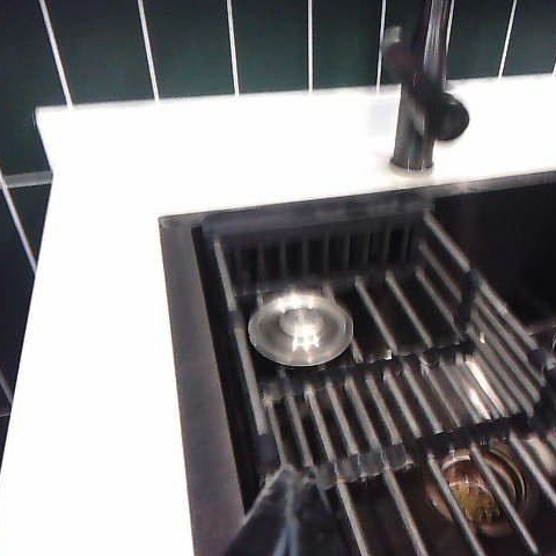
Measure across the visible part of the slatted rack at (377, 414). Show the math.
Actual size ≈ 19.6 cm
Edges: (253, 426), (547, 353)
Apparent size = √((547 − 253)² + (426 − 353)²) = 303 px
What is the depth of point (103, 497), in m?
0.25
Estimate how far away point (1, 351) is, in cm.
60.4
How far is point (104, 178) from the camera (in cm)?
51.0
